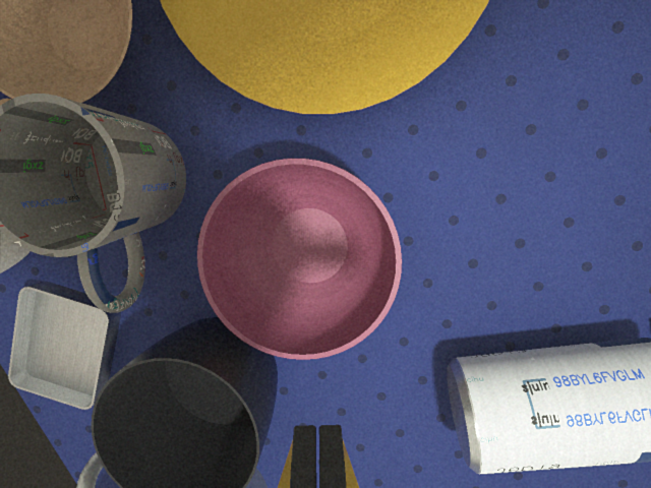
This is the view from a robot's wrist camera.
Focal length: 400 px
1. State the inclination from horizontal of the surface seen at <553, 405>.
roughly 34°
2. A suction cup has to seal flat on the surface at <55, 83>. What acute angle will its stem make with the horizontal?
roughly 39°
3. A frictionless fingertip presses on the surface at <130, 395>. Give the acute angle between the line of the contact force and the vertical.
roughly 87°
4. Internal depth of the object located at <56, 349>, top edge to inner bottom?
roughly 14 millimetres
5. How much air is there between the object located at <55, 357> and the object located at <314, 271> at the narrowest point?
roughly 96 millimetres
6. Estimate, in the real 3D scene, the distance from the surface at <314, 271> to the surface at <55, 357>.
roughly 212 millimetres
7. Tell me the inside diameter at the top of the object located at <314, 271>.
roughly 108 millimetres
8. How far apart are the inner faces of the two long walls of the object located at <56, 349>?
roughly 64 millimetres
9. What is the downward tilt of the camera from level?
roughly 78°
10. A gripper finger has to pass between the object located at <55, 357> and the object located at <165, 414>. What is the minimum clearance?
roughly 37 millimetres
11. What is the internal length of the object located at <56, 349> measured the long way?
roughly 78 millimetres
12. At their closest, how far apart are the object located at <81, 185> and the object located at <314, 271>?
roughly 33 millimetres
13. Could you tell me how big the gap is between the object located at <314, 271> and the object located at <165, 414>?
roughly 12 millimetres
